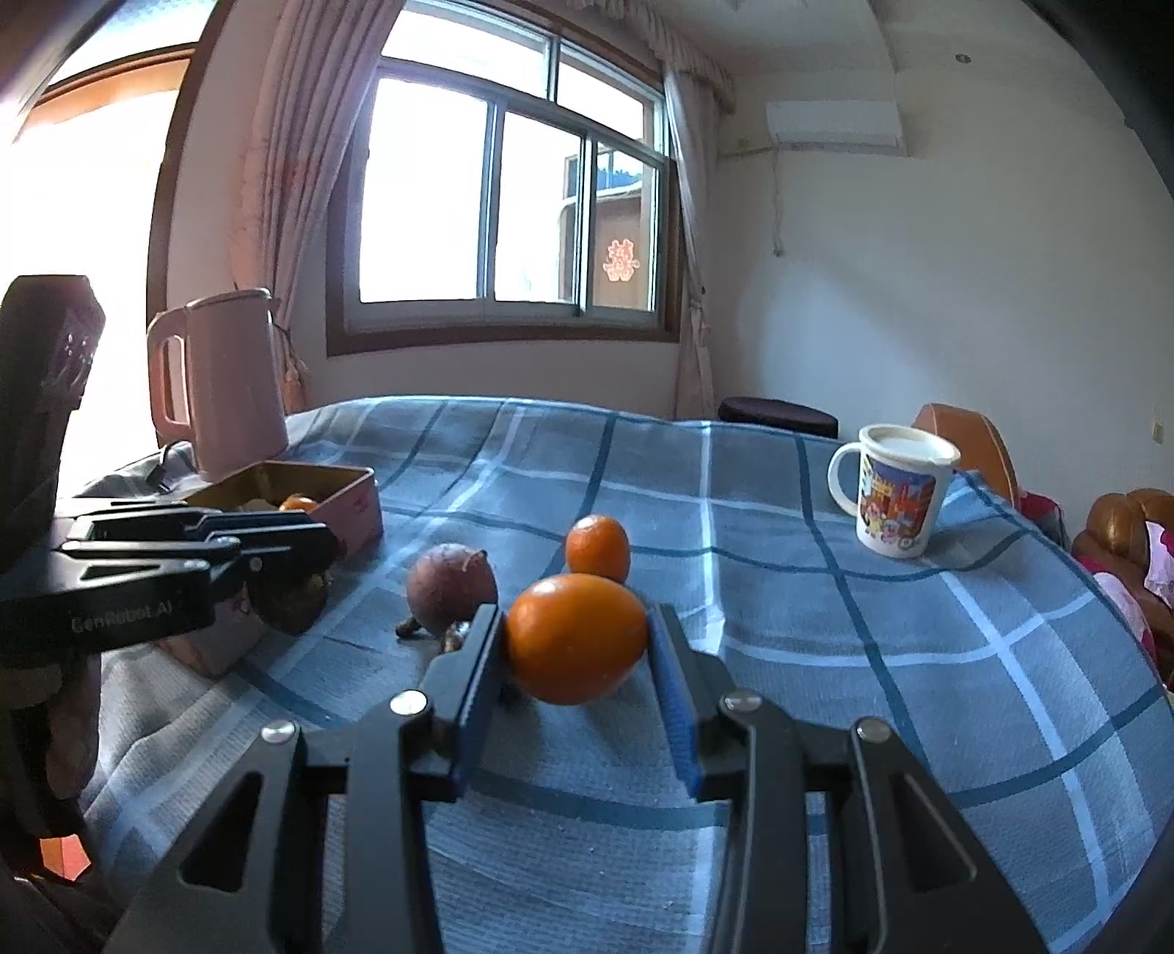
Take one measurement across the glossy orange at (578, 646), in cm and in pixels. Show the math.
Actual span ≈ 3.4 cm
Opposite edges: (572, 573), (583, 704)
Span in pixels = √((583 − 572)² + (704 − 573)²) = 131 px
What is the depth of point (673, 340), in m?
2.351
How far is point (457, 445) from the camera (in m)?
0.479
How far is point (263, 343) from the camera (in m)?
0.430
